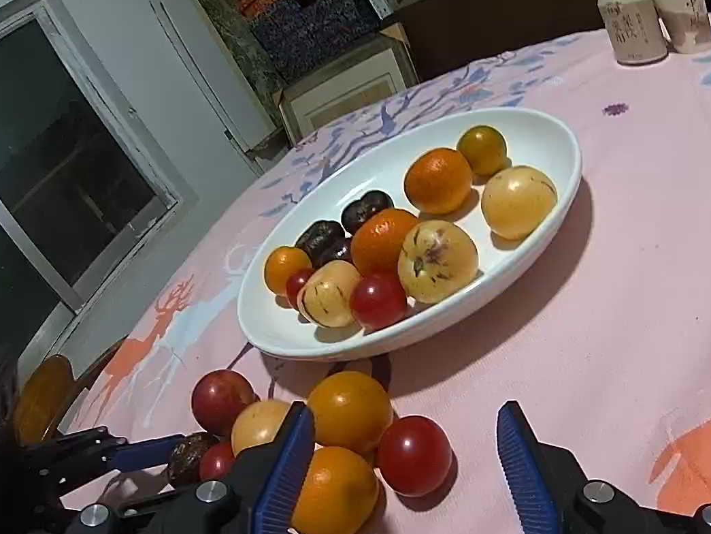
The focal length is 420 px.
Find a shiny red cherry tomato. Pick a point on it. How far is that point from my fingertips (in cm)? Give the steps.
Where the fingertips would meet: pixel (411, 420), depth ≈ 12.9 cm
Shiny red cherry tomato: pixel (379, 303), depth ≈ 21.1 cm
Forward = object depth − fingertip depth = 21.1 − 12.9 = 8.2 cm
Right of the fingertips ≈ -1.5 cm
Down from the fingertips ≈ -3.7 cm
Straight-line distance = √(forward² + right² + down²) = √(8.2² + (-1.5)² + (-3.7)²) = 9.1 cm
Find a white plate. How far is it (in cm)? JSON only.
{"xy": [539, 140], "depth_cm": 26.7}
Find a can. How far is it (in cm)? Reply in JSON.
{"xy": [626, 8], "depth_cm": 30.9}
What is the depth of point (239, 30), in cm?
142.8
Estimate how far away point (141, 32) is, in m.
1.10
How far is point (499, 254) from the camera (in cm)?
22.7
